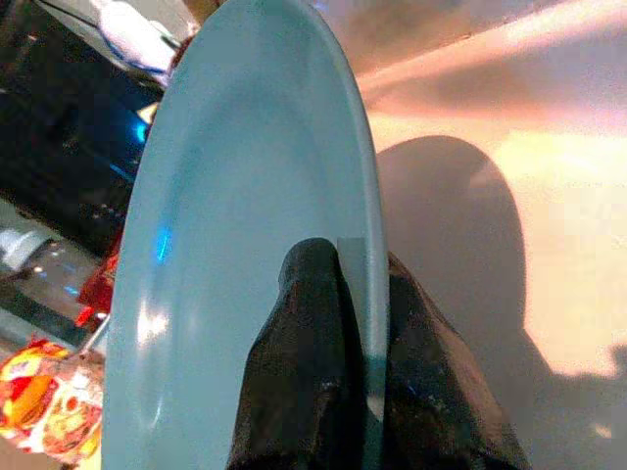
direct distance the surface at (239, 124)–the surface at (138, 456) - 0.16m
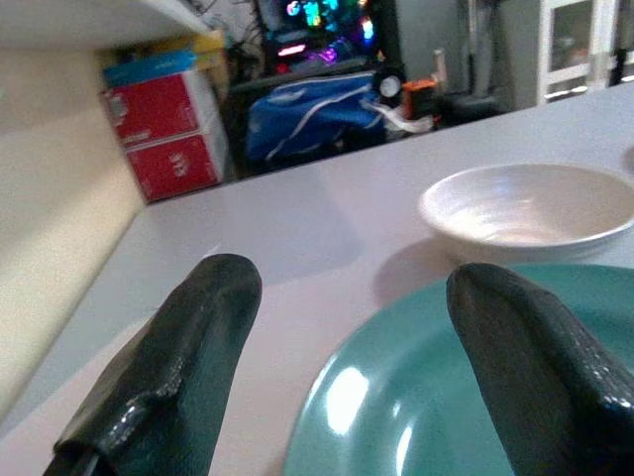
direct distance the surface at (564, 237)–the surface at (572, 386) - 0.30m
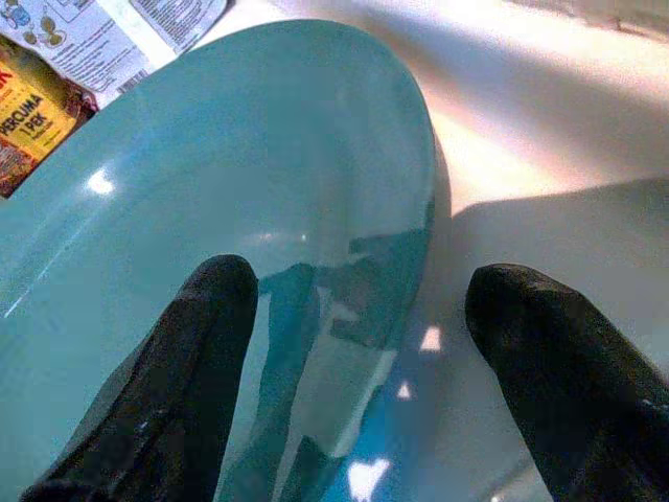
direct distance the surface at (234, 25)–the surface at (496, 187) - 0.25m
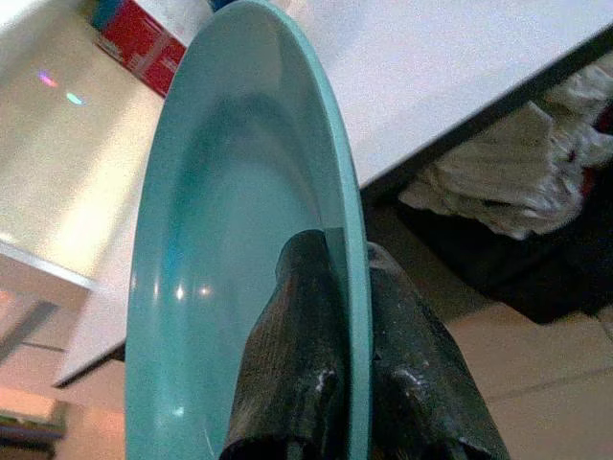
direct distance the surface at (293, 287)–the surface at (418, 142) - 0.16m
